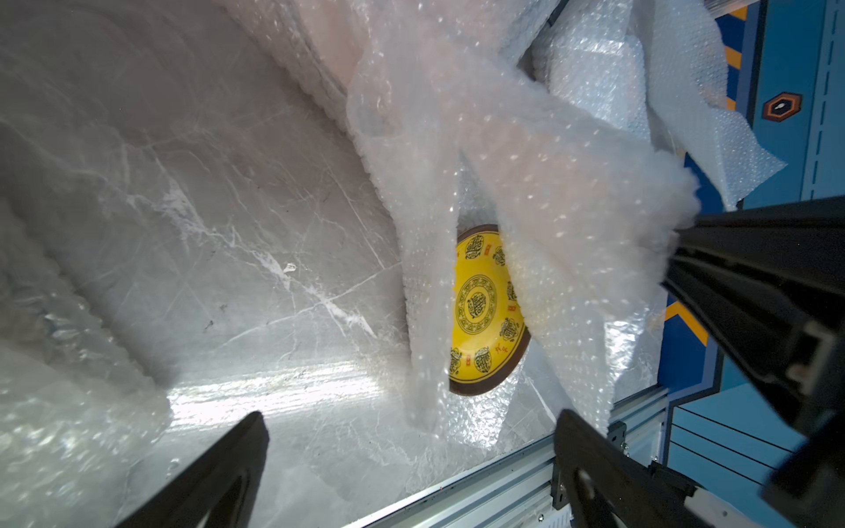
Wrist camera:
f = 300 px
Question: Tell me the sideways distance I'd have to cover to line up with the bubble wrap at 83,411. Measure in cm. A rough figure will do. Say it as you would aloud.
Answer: Thirteen centimetres left.

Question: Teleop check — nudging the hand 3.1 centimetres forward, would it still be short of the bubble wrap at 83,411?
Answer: No.

